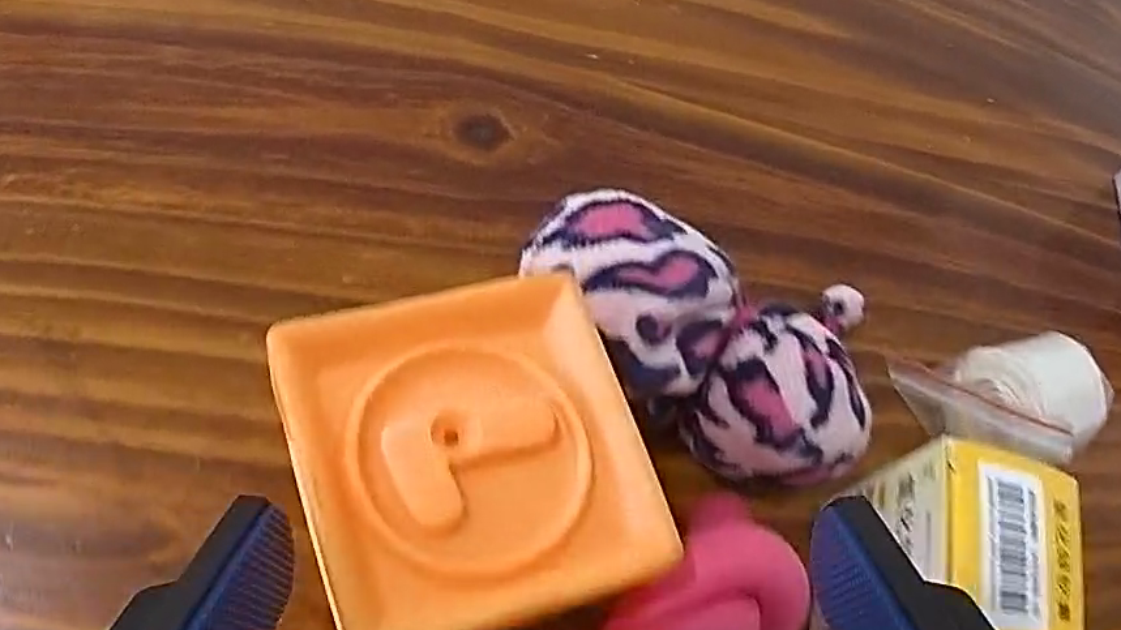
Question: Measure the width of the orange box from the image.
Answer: 54 millimetres

